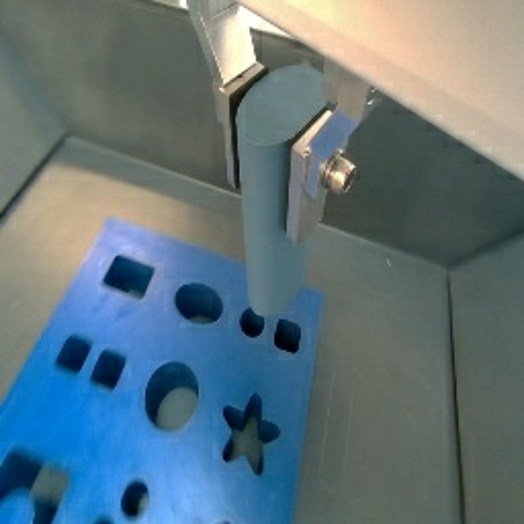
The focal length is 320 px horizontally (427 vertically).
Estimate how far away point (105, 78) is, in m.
0.384
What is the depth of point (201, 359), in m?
0.271
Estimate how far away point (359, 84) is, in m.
0.092
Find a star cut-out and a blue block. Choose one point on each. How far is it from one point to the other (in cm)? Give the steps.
Star cut-out: pixel (250, 432), depth ≈ 28.6 cm
Blue block: pixel (148, 320), depth ≈ 28.4 cm
Gap in the image plane ≈ 11.9 cm
Depth gap = 28.6 - 28.4 = 0.2 cm
Distance = √(gap in the image plane² + depth gap²) = √(11.9² + 0.2²) = 11.9 cm
